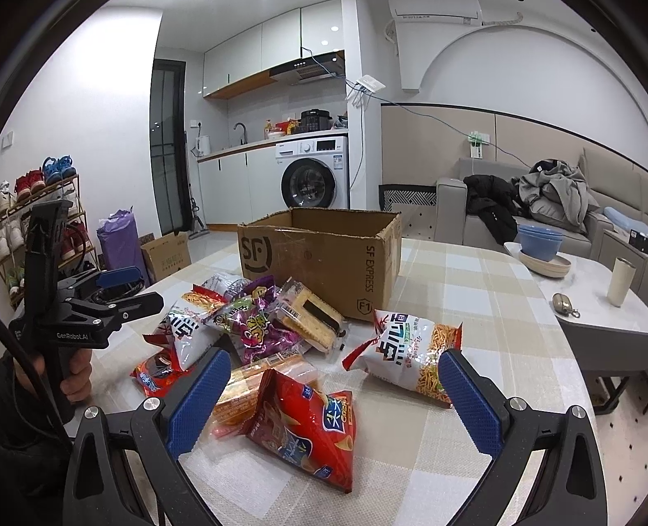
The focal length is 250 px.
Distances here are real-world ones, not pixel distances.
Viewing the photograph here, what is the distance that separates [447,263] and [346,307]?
1.086 feet

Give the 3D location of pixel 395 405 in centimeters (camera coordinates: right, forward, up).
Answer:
(7.2, 21.7, -14.3)

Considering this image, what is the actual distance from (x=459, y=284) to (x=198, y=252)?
9.266 feet

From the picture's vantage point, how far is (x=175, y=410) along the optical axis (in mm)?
60

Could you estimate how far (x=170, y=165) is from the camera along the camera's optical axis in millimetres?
2974

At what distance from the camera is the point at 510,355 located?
25.2 centimetres

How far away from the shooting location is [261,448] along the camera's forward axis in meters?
0.177

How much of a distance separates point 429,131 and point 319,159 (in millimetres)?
1355

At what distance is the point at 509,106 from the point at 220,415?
3318 millimetres

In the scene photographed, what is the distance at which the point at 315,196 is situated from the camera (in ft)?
7.788

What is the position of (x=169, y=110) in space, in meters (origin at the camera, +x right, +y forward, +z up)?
(-2.256, 2.645, 2.251)

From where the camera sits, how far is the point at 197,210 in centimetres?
348.5

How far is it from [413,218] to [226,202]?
96.56 inches

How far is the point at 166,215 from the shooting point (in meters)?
3.100

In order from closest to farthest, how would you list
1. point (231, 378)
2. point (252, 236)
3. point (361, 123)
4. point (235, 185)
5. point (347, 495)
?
1. point (347, 495)
2. point (231, 378)
3. point (252, 236)
4. point (361, 123)
5. point (235, 185)

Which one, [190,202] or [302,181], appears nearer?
[302,181]

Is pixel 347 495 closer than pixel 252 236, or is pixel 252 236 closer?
pixel 347 495

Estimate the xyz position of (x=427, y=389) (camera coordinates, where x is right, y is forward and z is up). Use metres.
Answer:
(0.102, 0.210, -0.123)

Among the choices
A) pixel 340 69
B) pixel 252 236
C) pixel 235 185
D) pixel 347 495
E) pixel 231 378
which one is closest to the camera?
pixel 347 495

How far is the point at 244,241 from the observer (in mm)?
396

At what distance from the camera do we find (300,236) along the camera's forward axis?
1.127 ft

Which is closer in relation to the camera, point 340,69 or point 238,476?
point 238,476

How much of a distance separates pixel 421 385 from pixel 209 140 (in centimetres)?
424.6
